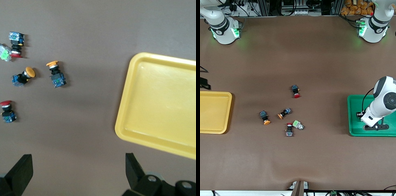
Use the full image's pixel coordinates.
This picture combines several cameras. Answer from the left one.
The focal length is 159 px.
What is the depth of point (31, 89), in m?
0.558
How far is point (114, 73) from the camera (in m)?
0.474
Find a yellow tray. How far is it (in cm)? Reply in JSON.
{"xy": [129, 122], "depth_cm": 49.7}
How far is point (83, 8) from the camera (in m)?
0.454
